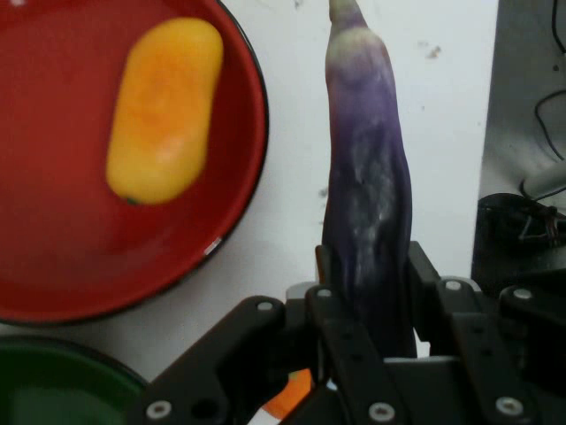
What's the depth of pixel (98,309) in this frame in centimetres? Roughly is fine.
Around 31 centimetres.

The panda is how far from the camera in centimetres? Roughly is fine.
Not visible.

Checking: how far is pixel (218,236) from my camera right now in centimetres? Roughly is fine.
Around 31 centimetres.

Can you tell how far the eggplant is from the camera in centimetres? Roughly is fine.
Around 18 centimetres.

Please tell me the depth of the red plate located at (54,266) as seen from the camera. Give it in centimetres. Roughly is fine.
Around 32 centimetres.

